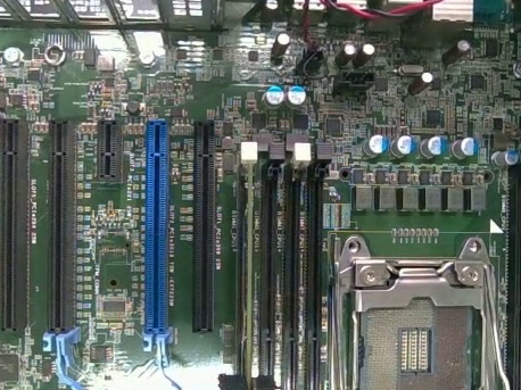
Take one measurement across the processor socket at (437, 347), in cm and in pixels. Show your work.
Real size ≈ 8.0 cm
Opposite edges: (330, 346), (499, 349)
Apparent size = √((499 − 330)² + (349 − 346)²) = 169 px
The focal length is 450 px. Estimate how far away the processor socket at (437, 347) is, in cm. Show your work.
Depth = focal length × real size / apparent size = 450 × 8.0 / 169 = 21.3 cm
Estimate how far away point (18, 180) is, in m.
0.20
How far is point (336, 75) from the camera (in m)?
0.20
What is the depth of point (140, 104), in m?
0.20
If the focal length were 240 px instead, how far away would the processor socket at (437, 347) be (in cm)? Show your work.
Depth = focal length × real size / apparent size = 240 × 8.0 / 169 = 11.4 cm
